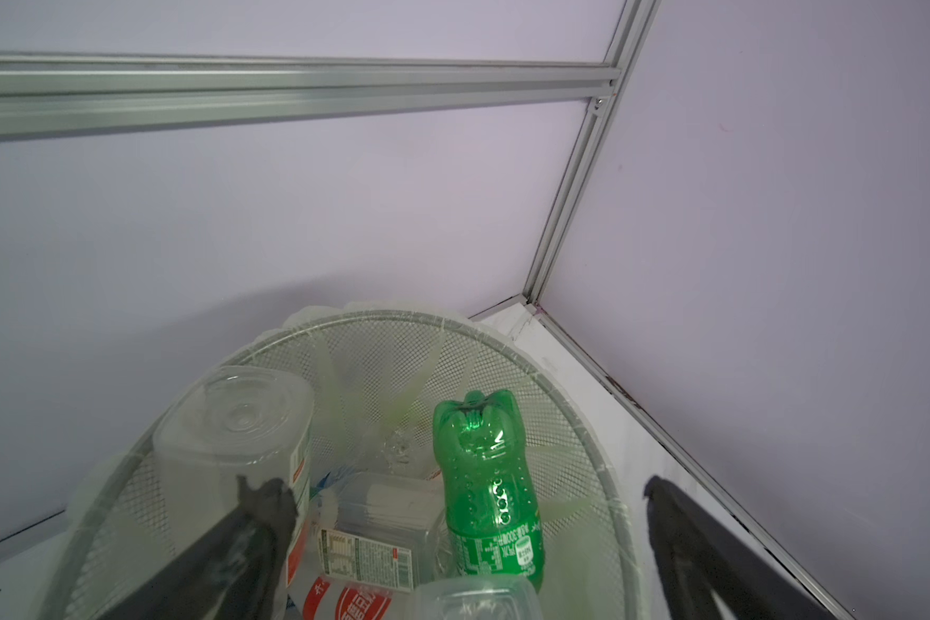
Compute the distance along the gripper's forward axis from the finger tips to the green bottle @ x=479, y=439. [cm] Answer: 9.8
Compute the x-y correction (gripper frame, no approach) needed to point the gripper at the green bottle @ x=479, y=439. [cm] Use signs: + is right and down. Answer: 0.3, 8.5
